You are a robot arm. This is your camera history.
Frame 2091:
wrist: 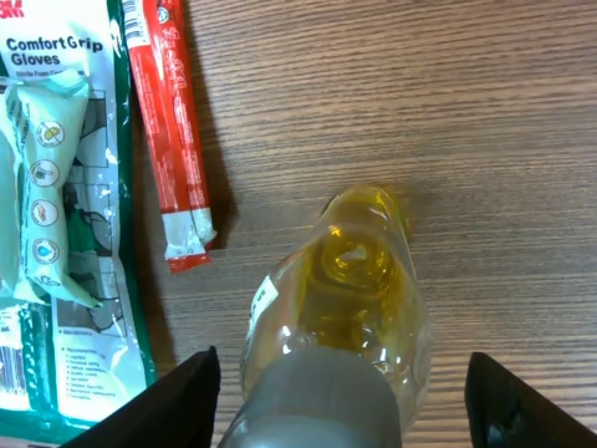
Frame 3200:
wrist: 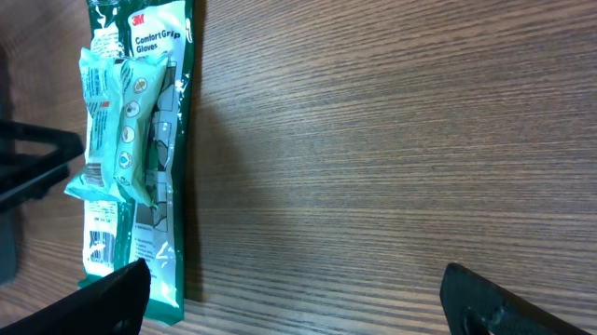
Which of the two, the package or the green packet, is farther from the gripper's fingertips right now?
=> the green packet
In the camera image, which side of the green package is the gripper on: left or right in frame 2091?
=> right
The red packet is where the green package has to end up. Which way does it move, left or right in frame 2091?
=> right
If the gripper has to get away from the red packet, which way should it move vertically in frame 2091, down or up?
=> down
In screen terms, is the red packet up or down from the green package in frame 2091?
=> up
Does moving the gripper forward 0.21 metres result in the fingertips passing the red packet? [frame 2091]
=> yes
